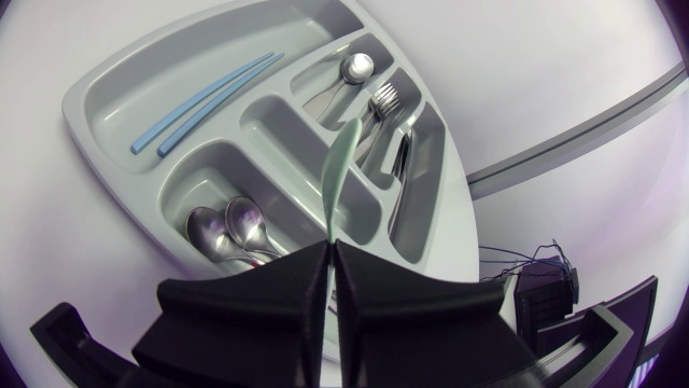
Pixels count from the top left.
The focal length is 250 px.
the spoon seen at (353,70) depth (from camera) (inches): 12.0
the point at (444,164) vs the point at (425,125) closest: point at (444,164)
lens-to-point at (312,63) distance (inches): 7.4
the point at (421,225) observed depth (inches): 9.1
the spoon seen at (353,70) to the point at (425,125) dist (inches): 5.7
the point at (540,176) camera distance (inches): 25.2
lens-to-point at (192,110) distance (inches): 6.0
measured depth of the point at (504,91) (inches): 21.6
